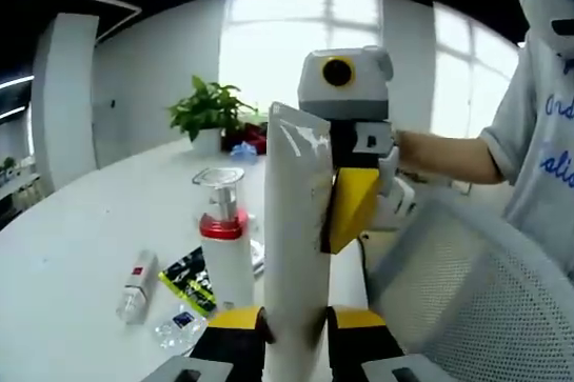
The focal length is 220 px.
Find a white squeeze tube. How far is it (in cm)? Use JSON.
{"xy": [299, 174], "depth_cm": 7.8}
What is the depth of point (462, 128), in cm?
176.8
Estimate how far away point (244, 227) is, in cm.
18.4
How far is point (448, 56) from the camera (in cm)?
144.7
